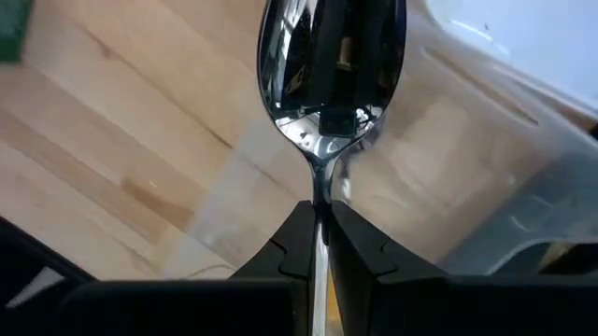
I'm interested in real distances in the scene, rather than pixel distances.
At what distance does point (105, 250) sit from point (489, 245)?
298 mm

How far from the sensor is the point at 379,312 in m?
0.062

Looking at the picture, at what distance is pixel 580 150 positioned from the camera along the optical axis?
176 millimetres

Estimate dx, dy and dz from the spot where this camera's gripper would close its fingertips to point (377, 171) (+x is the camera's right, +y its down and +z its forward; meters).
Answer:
(0.042, -0.016, 0.091)

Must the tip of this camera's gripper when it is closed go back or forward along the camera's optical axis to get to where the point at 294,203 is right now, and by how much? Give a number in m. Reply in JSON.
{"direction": "forward", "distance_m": 0.107}

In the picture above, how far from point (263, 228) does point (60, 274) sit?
19.9 centimetres

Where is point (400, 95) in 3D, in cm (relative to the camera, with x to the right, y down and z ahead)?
(6.1, -4.3, 18.3)

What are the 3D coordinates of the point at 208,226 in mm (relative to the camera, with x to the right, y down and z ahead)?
(-68, 46, 233)

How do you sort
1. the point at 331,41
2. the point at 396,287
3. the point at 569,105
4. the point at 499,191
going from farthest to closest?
the point at 499,191 → the point at 569,105 → the point at 331,41 → the point at 396,287

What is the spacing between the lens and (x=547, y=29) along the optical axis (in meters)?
0.159

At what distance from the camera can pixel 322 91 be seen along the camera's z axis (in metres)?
0.086

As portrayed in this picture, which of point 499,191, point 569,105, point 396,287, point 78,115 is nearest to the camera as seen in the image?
point 396,287

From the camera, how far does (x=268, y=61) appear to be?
85 mm

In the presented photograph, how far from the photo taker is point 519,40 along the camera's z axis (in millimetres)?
163

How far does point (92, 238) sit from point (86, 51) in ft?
0.491

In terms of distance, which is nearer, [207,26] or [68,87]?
[207,26]

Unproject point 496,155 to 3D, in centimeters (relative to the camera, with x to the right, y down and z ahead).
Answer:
(12.2, -0.7, 18.6)

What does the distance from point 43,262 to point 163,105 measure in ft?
0.644

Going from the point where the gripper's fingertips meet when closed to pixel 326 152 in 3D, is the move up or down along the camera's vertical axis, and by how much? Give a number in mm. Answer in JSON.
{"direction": "up", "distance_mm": 23}

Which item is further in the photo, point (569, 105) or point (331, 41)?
point (569, 105)

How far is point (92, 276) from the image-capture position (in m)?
0.268

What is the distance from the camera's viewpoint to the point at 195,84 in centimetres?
19.8

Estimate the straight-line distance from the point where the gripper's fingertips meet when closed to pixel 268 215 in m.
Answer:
0.118

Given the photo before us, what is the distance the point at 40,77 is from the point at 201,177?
13.2cm

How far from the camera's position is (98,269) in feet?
0.865

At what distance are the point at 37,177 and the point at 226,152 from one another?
162mm

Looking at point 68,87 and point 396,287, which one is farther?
point 68,87
